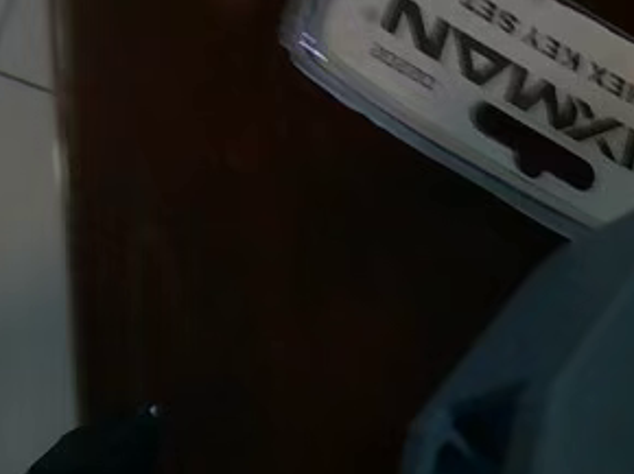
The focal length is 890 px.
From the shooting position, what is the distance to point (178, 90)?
0.15m

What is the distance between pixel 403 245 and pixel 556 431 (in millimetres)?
53

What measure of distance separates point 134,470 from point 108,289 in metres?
0.04

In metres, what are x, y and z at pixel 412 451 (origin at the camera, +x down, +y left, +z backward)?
(0.031, -0.014, -0.125)

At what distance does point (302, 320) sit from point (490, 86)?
56mm

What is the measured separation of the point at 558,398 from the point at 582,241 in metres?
0.04

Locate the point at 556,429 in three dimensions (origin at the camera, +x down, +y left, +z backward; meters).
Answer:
(0.023, -0.029, -0.104)

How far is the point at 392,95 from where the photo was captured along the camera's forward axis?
0.15 m

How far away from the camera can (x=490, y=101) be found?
15.9cm

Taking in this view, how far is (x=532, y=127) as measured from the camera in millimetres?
160

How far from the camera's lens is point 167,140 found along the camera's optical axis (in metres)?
0.14

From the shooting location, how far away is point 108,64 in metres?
0.14

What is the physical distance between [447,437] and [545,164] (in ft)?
0.19

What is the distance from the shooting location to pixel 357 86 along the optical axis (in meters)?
0.15

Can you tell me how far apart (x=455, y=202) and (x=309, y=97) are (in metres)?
0.03

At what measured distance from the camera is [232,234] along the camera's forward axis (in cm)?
14.1

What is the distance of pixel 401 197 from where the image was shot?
153 millimetres

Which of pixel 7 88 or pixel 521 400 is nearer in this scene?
pixel 521 400

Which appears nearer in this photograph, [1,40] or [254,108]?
[254,108]

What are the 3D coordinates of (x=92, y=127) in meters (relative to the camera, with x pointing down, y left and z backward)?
(-0.017, 0.034, -0.138)
